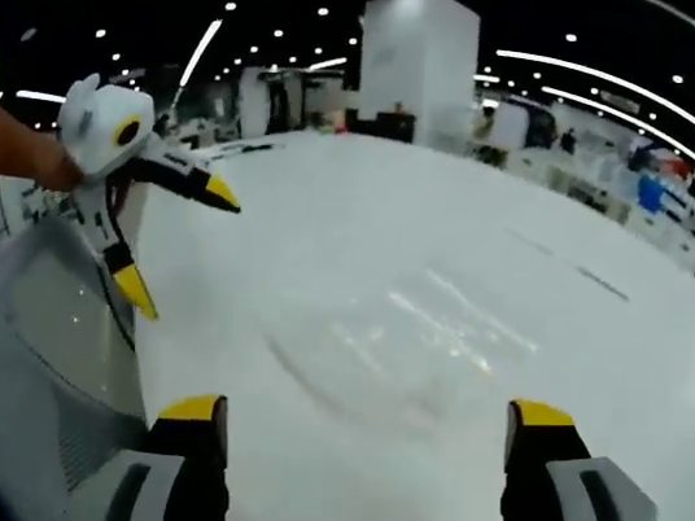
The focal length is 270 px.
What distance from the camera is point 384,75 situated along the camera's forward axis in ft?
7.843

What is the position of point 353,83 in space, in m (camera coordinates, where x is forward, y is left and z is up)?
(3.177, -0.043, 2.414)

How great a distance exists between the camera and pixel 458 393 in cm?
18.6

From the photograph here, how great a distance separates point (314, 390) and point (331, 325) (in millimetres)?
72

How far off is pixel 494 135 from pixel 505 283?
2.323m

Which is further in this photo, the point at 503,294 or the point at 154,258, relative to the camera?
the point at 154,258

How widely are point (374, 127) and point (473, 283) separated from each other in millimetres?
2513

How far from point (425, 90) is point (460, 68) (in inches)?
26.20

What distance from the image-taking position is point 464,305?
0.276 meters

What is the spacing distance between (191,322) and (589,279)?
562 millimetres

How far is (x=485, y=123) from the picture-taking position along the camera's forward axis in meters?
2.155

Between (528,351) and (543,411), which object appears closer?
(543,411)

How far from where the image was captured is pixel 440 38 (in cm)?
195.0

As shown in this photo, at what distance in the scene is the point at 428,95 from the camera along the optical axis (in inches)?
86.82

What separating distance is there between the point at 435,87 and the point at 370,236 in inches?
101.44

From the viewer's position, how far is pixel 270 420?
0.167 metres

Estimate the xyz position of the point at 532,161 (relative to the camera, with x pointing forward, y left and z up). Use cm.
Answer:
(179.2, -151.5, 84.3)

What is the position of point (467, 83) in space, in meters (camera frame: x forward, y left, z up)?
(2.370, -1.292, 1.990)

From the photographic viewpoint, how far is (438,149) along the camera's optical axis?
2.576 m

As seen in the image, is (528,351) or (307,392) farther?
(528,351)

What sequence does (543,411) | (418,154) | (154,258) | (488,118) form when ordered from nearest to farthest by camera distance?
(543,411), (154,258), (418,154), (488,118)

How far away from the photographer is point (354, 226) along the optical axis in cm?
43.4

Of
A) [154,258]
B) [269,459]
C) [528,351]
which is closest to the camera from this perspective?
[269,459]
